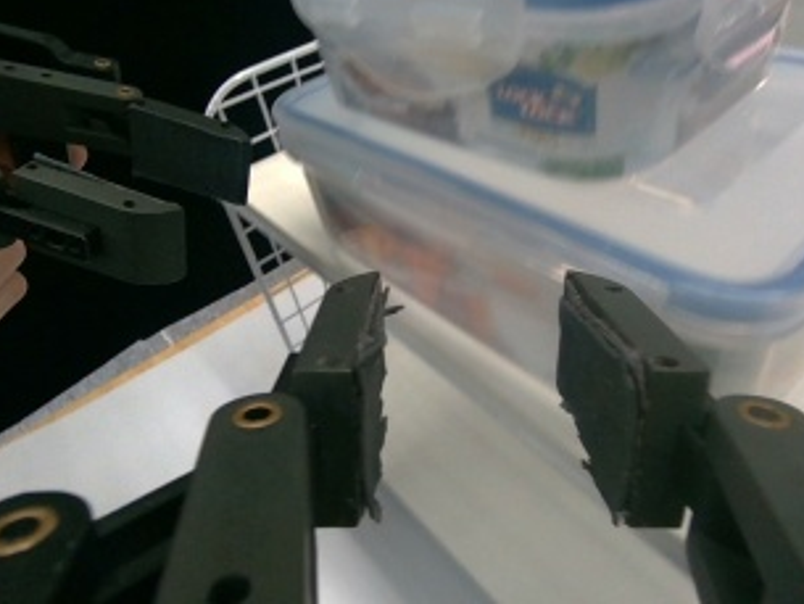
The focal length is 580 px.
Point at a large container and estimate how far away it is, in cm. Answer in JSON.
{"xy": [562, 69], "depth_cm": 13.6}
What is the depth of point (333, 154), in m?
0.198
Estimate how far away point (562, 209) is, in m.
0.140
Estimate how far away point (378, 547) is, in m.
0.359
